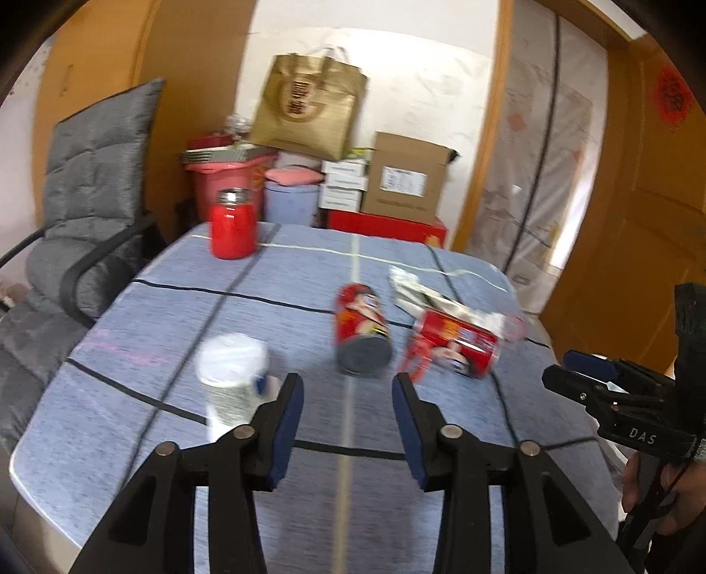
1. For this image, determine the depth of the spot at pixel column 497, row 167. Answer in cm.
The depth is 103.3 cm.
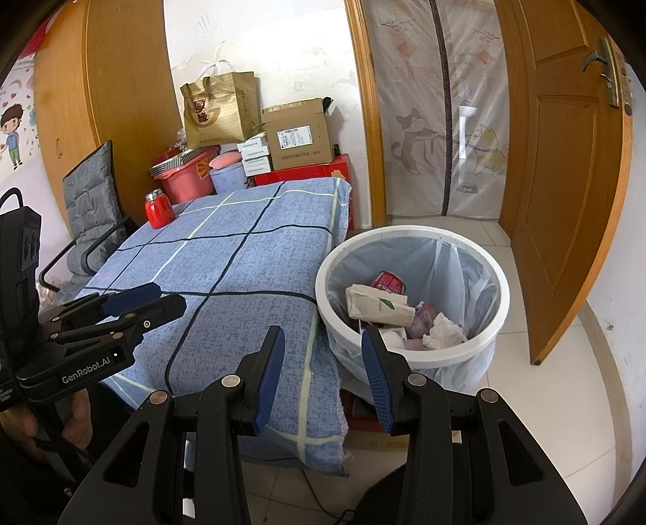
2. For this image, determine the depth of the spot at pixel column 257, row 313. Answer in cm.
The depth is 27.0 cm.
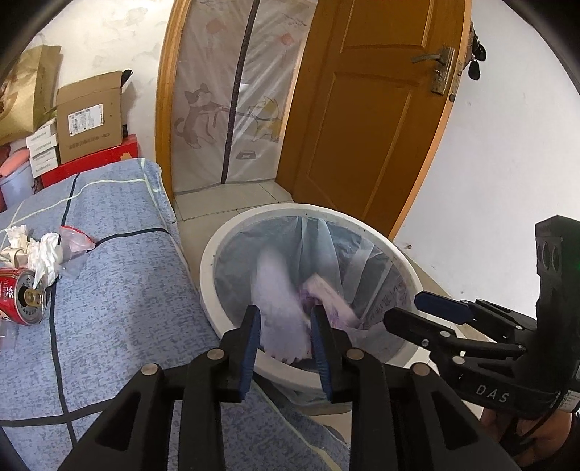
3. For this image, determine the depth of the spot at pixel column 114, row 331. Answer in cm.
The depth is 12.1 cm.
